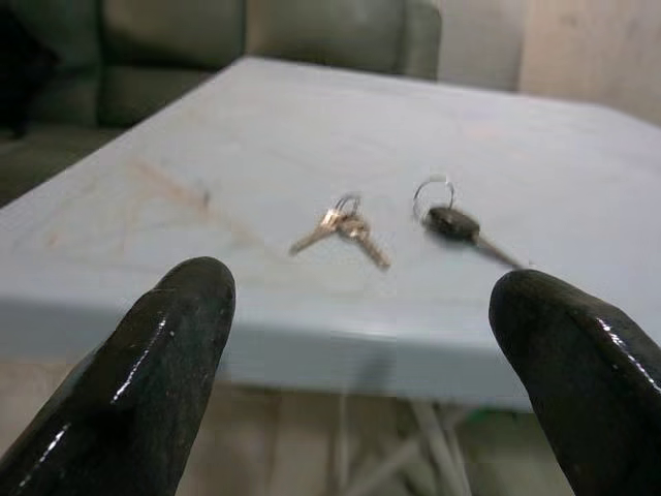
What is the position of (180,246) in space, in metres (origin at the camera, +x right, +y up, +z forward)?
(-0.086, 0.000, 0.236)

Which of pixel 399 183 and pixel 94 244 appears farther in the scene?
pixel 399 183

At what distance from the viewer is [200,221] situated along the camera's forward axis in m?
0.263

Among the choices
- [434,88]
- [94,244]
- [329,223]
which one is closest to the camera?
[94,244]

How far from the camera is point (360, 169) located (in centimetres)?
38.1

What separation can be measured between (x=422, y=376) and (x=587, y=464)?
4.76 inches

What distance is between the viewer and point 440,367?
7.41 inches

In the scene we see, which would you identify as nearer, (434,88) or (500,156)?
(500,156)

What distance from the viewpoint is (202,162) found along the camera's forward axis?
13.80 inches

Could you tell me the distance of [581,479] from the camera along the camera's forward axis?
0.233 ft

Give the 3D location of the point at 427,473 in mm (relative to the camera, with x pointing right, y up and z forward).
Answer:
(191, -465, 848)

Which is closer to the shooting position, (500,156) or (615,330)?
(615,330)

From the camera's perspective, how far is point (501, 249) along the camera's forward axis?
269 mm

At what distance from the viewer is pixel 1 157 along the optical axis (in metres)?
0.958

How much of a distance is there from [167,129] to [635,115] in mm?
1046

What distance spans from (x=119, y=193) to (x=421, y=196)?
8.72 inches

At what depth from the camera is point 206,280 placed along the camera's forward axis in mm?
89

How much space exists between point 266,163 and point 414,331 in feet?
0.762

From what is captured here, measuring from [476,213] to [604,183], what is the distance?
0.200 m

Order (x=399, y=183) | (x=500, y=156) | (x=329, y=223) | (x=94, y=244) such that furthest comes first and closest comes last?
(x=500, y=156)
(x=399, y=183)
(x=329, y=223)
(x=94, y=244)

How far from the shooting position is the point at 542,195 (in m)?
0.373

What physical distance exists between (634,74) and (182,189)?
3.692ft

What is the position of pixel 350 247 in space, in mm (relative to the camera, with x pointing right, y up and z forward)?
(11, -1, 258)
